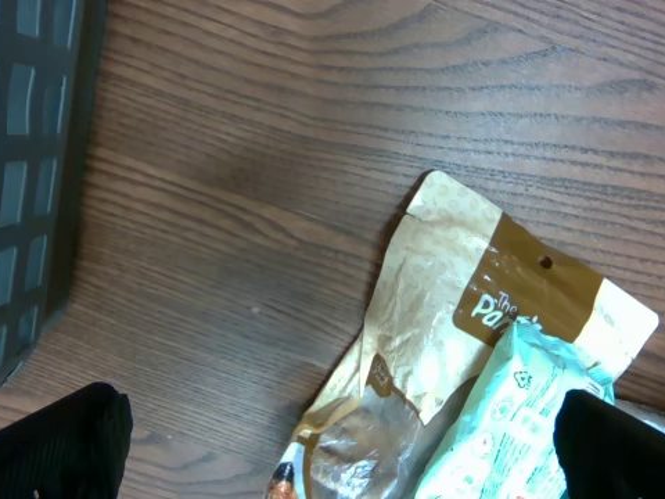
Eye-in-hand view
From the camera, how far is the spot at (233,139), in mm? 241
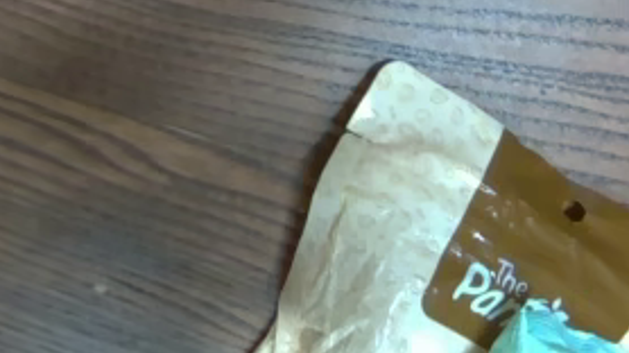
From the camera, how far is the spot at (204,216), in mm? 248
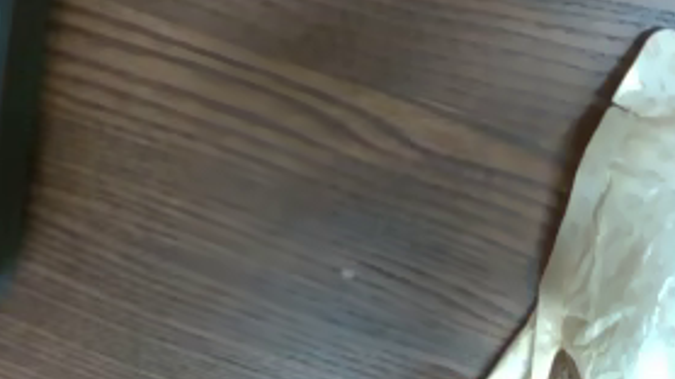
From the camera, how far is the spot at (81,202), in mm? 280
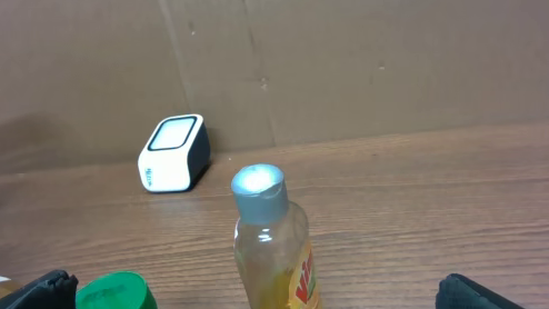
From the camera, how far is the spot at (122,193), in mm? 611
